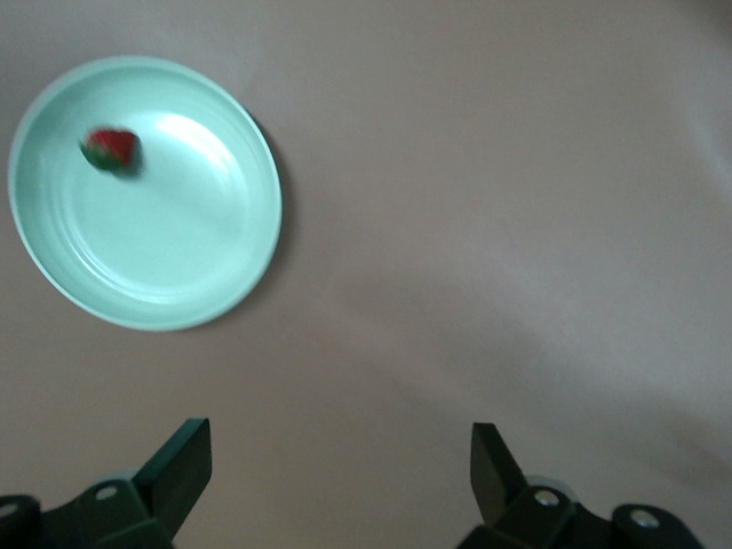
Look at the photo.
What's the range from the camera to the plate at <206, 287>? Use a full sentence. The plate at <206, 287> has a depth from the camera of 14.0 in.
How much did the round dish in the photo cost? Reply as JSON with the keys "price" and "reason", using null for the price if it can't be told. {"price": null, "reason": "The photo doesn't show what the dish cost."}
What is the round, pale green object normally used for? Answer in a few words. Holding or serving food
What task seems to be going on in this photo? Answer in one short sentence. A gripper seems to be putting a strawberry on a plate or picking it up from there.
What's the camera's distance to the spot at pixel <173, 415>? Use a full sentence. The photo places the spot at pixel <173, 415> at a depth of 15.2 in.
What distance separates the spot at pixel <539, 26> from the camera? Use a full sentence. The spot at pixel <539, 26> has a depth from the camera of 13.5 in.
